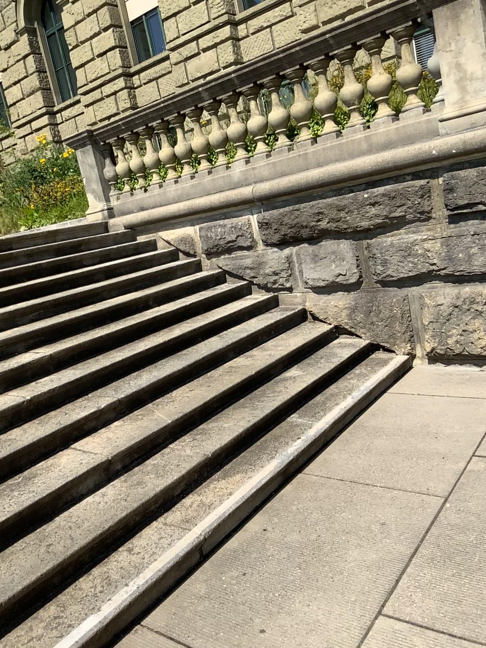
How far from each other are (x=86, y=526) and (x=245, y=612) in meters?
0.85

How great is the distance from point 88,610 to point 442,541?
1520 mm

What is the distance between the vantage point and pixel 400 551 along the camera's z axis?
2.33 m

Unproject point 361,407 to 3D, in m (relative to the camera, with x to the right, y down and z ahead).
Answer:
(0.88, 0.67, 3.96)

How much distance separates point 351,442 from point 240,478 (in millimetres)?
842

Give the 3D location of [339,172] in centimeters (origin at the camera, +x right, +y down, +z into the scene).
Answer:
(84, -124, 463)

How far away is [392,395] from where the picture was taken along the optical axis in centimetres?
409

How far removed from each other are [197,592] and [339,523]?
0.75m

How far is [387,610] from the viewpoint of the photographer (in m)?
2.02

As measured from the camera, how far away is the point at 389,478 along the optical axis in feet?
9.64

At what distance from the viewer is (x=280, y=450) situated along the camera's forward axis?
10.8 ft

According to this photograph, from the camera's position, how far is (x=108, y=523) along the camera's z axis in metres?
2.55

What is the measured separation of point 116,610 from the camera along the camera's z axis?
7.05 feet

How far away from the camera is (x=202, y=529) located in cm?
258

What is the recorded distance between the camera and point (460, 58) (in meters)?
3.89

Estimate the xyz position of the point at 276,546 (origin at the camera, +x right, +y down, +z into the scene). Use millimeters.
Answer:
(161, 1086, 2545)
